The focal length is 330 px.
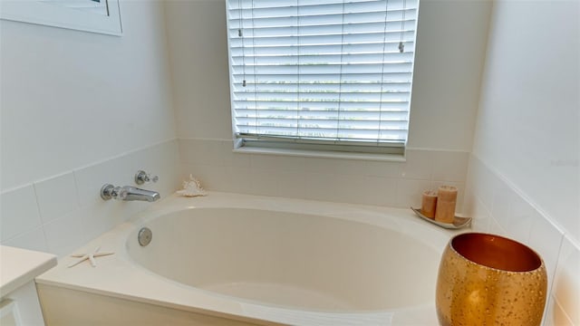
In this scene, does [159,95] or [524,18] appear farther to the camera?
[159,95]

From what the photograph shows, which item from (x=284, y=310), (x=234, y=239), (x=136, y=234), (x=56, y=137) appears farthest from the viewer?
(x=234, y=239)

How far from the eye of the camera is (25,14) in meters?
1.08

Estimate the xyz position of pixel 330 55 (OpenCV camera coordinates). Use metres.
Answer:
(0.20, -0.54, 1.68)

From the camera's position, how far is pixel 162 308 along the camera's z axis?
1065 millimetres

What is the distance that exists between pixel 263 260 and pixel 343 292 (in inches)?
18.2

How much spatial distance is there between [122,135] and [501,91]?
162cm

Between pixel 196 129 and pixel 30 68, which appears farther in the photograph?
pixel 196 129

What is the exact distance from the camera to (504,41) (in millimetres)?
1255

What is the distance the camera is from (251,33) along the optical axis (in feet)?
5.80

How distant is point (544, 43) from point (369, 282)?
1229 mm

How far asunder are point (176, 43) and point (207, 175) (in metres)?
0.77

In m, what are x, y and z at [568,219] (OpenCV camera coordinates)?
(0.64, 0.13, 0.76)

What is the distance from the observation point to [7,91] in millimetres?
1056

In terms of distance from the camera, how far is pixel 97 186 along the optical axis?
143cm

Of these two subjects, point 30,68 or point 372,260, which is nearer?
point 30,68

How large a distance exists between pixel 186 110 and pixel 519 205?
5.46ft

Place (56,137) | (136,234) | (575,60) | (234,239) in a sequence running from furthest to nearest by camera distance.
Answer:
1. (234,239)
2. (136,234)
3. (56,137)
4. (575,60)

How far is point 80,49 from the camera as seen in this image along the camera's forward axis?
1.30m

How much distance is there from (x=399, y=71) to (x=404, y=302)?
1.07m

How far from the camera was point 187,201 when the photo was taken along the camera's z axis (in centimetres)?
188

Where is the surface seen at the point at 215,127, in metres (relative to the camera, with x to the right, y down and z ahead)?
(-0.43, -0.21, 1.93)

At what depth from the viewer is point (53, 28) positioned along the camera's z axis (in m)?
1.18
